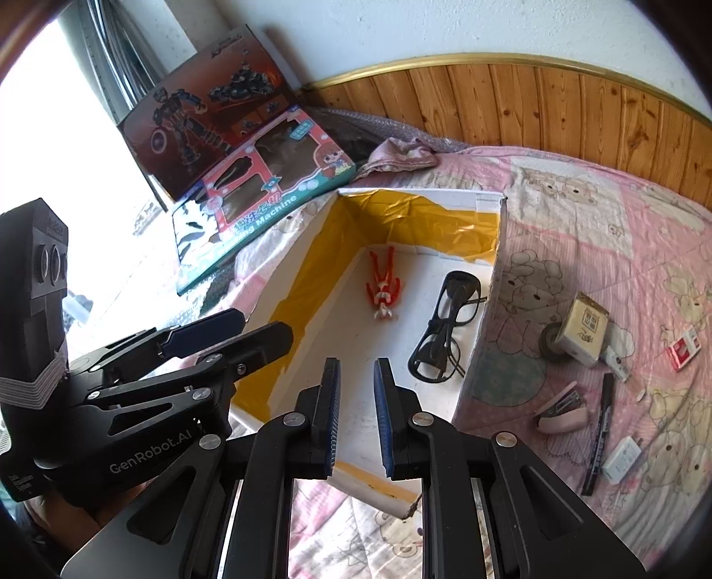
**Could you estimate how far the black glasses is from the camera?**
10.9 inches.

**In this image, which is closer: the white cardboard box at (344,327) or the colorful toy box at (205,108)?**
The white cardboard box.

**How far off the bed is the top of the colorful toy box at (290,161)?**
6.2 inches.

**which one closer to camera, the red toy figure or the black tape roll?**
The black tape roll.

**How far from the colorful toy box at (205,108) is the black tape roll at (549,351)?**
34.2 inches.

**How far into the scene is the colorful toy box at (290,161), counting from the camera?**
21.9 inches.

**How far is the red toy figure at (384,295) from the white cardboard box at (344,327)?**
2.7 inches.

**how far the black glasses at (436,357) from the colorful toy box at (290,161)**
20.3 inches.

